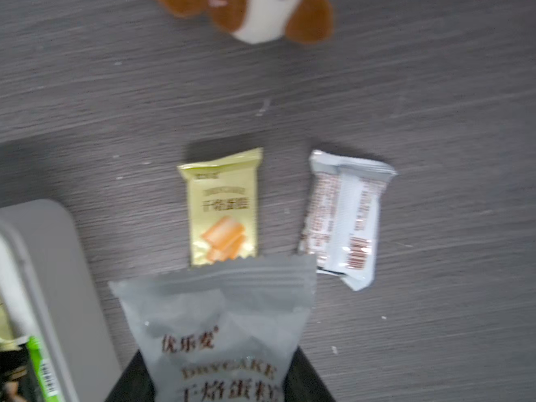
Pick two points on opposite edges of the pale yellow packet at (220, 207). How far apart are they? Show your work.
True size ≈ 4.6 cm
Edge pixels: (188, 212), (257, 202)
Apparent size = √((257 − 188)² + (212 − 202)²) = 70 px
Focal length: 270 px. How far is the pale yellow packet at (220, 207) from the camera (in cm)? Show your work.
Distance from the camera = focal length × true size / apparent size = 270 × 4.6 / 70 = 17.7 cm
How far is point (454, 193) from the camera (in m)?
0.188
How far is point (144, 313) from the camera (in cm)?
7.0
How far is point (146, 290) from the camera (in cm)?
7.1
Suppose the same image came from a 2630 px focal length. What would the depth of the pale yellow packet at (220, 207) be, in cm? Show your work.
Distance from the camera = focal length × true size / apparent size = 2630 × 4.6 / 70 = 172.8 cm
